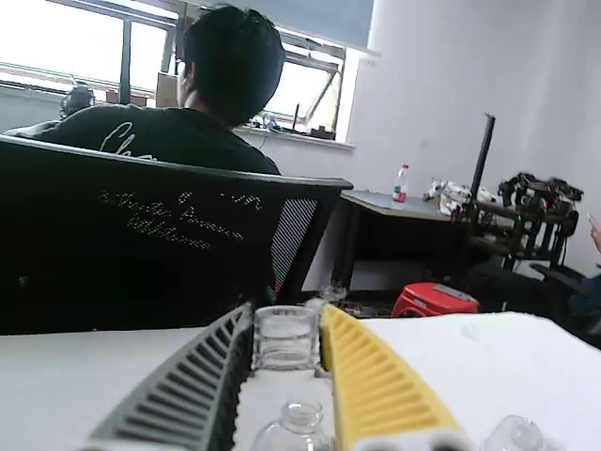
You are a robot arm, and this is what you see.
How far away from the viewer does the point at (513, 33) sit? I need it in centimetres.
254 centimetres.

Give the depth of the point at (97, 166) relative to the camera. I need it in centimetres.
51 centimetres.

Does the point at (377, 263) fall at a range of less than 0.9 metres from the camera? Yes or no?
No.

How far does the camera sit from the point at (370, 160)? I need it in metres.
2.40 metres.

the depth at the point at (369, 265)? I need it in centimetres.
222 centimetres.

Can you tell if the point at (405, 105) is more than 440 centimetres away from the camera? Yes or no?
No.

